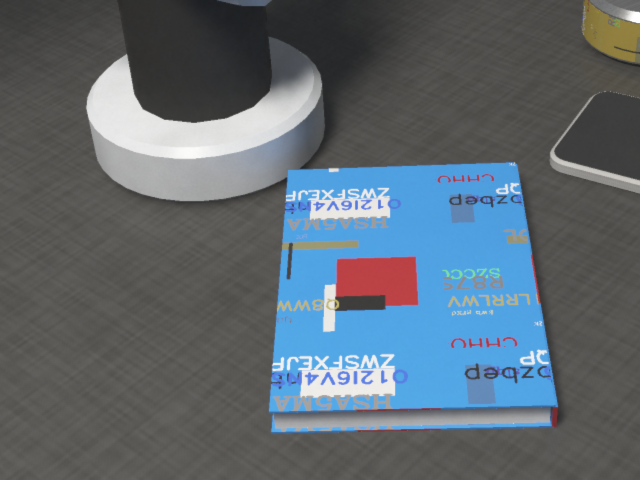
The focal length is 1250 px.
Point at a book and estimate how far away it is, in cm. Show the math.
Pixel: (408, 303)
Endpoints: (278, 300), (538, 294)
Apparent size = sqrt((538 - 278)^2 + (300 - 294)^2) = 260 px
True size: about 11.8 cm
Depth = focal length * true size / apparent size = 1250 * 11.8 / 260 = 56.7 cm
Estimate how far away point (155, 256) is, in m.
0.625
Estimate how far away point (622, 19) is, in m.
0.721
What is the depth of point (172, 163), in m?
0.639
